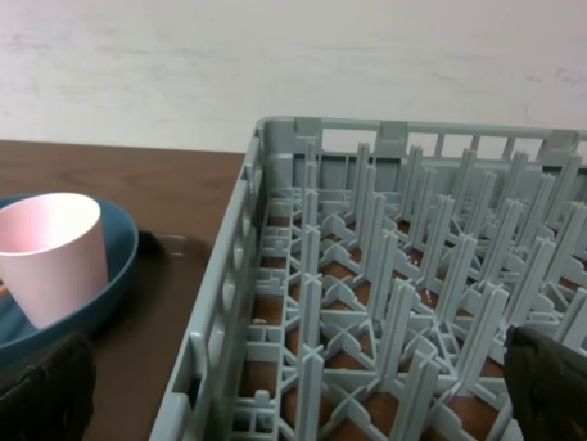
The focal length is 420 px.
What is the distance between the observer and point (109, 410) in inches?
10.34

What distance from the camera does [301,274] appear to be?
0.360 metres

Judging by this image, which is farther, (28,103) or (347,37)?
(28,103)

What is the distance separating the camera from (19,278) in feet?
0.869

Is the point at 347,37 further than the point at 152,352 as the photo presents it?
Yes

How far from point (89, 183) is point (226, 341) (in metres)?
0.370

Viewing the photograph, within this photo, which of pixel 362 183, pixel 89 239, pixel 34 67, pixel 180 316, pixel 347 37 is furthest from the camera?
pixel 34 67

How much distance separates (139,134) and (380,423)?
51.3 cm

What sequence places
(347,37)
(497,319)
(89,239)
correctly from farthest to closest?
(347,37) > (89,239) > (497,319)

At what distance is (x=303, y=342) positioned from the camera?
0.268 meters

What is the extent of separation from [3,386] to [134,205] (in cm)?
43.2

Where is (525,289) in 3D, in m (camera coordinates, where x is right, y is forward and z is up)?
(0.169, 0.304, -0.050)

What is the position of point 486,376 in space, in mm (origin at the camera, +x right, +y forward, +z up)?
(134, 290, -108)

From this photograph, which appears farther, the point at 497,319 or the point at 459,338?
the point at 459,338

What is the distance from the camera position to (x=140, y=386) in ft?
0.918

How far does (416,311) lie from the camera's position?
336 millimetres

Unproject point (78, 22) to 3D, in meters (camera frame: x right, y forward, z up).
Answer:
(-0.279, 0.531, 0.257)

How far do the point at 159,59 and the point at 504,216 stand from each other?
0.459m

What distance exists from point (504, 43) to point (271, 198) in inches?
13.66

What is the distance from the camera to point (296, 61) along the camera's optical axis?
53.8 cm

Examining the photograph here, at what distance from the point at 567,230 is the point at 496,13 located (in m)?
0.298

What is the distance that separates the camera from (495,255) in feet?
1.172

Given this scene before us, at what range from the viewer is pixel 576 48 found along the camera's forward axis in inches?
19.89
